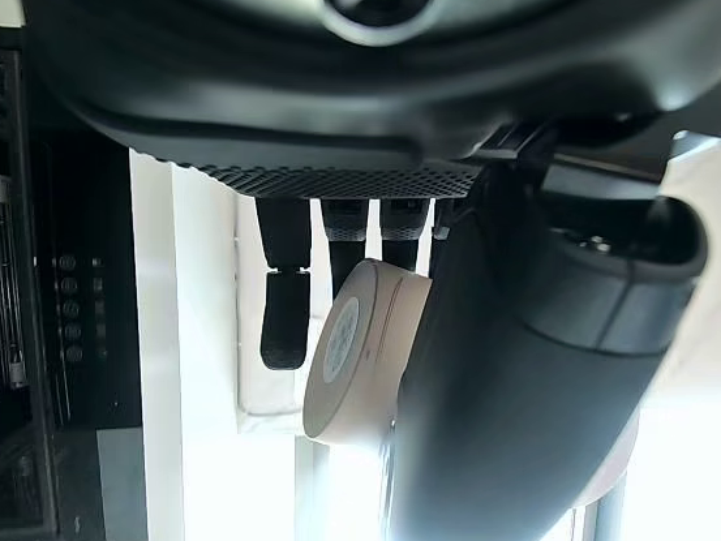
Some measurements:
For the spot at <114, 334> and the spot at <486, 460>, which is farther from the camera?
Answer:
The spot at <114, 334> is the more distant one.
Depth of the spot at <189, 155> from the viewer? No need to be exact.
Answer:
Approximately 65 millimetres.
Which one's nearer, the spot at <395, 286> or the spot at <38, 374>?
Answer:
the spot at <395, 286>
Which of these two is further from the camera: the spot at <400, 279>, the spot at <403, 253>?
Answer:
The spot at <403, 253> sits farther back.
